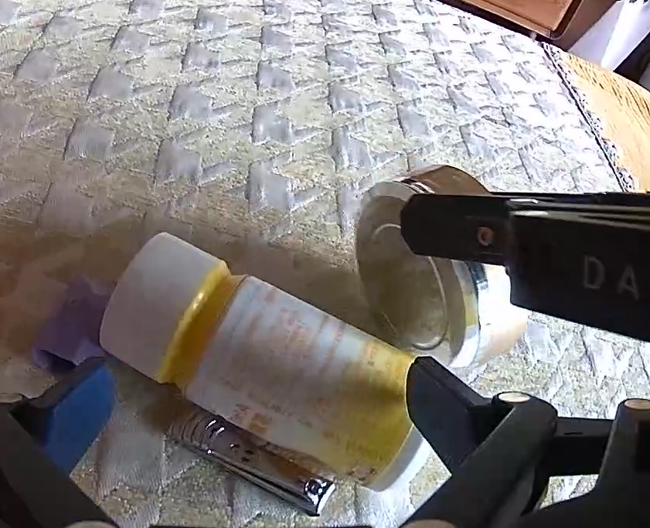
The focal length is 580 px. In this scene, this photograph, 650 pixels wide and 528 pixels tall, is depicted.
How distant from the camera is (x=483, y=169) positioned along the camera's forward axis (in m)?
0.336

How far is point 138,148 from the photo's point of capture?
10.15 inches

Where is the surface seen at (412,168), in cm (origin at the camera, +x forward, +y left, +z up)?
(31.3, -4.8, 5.2)

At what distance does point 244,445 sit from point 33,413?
0.093 m

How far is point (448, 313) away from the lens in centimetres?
18.4

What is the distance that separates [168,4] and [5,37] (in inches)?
4.40

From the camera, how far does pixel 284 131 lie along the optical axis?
0.298 m

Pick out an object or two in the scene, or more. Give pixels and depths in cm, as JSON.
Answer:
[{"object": "purple scrap", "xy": [75, 324], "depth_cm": 17.8}, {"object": "yellow collar", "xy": [197, 330], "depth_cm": 16.4}]

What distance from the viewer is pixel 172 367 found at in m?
0.166

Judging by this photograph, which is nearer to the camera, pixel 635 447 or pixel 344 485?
pixel 635 447

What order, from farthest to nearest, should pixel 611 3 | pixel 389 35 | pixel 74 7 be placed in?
1. pixel 611 3
2. pixel 389 35
3. pixel 74 7

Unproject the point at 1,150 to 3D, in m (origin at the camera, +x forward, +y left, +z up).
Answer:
(0.229, 0.146, 0.050)

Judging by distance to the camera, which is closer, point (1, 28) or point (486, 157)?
point (1, 28)

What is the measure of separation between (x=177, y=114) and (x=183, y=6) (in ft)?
0.376

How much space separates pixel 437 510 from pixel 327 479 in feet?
0.397

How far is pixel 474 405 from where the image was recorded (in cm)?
11.1

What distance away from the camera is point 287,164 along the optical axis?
0.282 meters

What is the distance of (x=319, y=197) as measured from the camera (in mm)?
276
